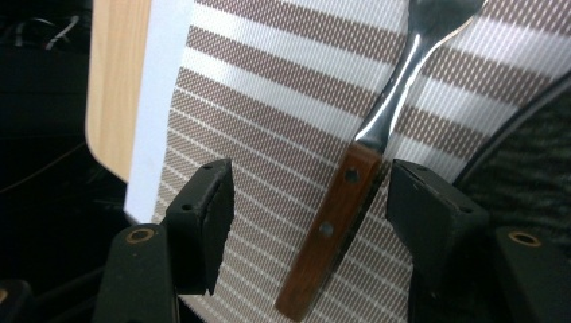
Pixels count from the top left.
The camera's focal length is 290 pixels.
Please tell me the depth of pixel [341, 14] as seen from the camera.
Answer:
about 12.1 cm
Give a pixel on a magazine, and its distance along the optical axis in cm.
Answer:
no magazine in this image
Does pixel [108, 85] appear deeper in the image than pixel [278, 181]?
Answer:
yes
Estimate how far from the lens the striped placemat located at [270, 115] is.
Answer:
about 14.6 cm
